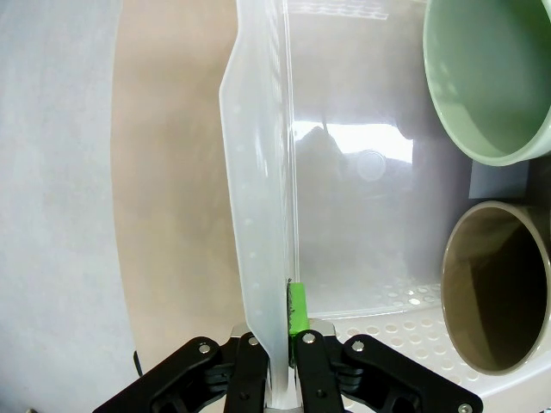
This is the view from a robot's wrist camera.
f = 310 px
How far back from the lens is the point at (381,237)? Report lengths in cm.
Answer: 16.6 cm
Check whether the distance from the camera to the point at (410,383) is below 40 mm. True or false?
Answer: false
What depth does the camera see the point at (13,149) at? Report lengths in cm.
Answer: 97.6 cm
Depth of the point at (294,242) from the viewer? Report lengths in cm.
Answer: 16.8 cm
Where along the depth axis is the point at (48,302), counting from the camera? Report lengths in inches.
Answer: 45.7 in
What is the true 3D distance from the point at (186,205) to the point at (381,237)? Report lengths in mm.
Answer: 109 mm
